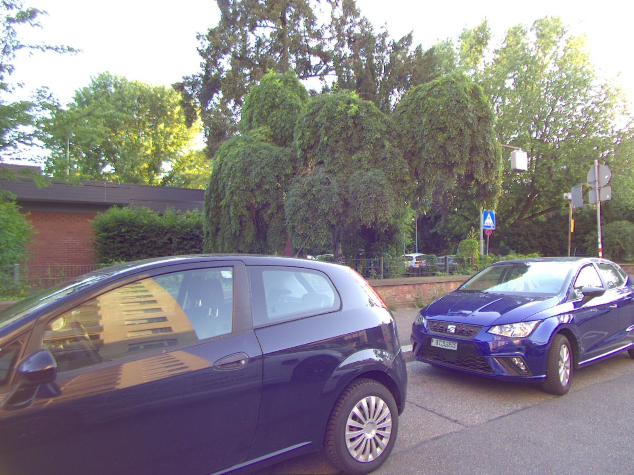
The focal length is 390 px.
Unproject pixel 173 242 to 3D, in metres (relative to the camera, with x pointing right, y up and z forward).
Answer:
(-5.16, -0.16, 13.95)

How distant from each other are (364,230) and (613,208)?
3130cm

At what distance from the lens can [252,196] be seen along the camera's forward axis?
9.87 metres

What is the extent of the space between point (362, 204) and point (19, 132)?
27.6ft

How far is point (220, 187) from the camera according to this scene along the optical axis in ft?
34.1

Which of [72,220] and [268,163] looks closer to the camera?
[268,163]

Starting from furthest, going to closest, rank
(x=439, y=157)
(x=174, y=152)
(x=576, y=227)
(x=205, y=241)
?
(x=174, y=152)
(x=576, y=227)
(x=205, y=241)
(x=439, y=157)

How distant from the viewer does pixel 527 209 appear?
34.0m

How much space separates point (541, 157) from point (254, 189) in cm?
2572

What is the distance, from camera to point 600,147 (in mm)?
26029

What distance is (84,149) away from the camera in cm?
4433

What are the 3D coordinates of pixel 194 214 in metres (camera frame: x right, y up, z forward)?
(-4.88, 0.87, 15.47)

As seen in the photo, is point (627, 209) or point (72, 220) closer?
point (72, 220)

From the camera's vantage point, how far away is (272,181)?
9.89 m

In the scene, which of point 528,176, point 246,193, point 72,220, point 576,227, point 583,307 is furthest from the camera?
point 528,176

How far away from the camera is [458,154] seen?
9021mm

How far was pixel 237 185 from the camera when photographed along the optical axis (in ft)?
32.0

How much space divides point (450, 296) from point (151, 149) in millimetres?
50426

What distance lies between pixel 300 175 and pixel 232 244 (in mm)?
2472

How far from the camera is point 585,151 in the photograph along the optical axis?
2745 centimetres

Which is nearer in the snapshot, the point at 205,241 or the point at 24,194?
the point at 205,241

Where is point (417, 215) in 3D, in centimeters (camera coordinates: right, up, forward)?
(1075, 227, 4171)

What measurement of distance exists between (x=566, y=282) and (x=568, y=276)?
0.23 metres
